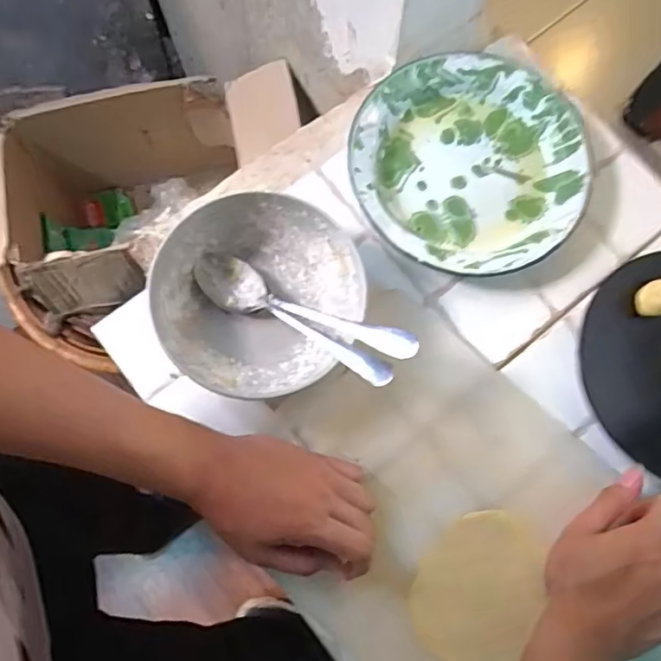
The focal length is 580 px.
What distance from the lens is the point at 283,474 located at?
16.72 inches

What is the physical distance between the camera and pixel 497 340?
513 millimetres

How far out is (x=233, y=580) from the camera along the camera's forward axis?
1259 mm

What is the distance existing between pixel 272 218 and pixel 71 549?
64.5 cm

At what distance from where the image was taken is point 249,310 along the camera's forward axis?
491 mm

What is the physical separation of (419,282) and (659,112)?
4.091 feet

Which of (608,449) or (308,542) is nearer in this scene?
(308,542)

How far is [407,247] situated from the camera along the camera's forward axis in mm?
503

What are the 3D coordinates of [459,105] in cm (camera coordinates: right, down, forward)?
(12.4, -21.5, 55.8)

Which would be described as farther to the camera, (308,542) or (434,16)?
(434,16)

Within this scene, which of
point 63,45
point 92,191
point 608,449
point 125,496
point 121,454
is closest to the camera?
point 121,454

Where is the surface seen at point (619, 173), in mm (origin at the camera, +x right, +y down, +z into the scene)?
(270, -147, 545)

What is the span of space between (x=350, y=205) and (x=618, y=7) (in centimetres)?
157.7

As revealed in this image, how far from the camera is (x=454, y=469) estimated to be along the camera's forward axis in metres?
0.483

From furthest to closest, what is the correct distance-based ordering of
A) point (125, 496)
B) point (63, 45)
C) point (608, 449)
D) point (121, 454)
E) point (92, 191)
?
point (63, 45) > point (92, 191) > point (125, 496) > point (608, 449) > point (121, 454)

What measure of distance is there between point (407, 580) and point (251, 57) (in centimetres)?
73.7

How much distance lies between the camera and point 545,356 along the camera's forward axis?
1.664 feet

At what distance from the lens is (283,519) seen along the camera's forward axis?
41.6 centimetres

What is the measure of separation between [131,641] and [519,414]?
2.277ft

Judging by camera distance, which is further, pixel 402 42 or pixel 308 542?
pixel 402 42

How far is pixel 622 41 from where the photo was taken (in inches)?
65.94

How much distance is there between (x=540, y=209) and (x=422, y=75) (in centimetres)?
16.6

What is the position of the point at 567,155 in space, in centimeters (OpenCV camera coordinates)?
(21.6, -16.0, 53.2)
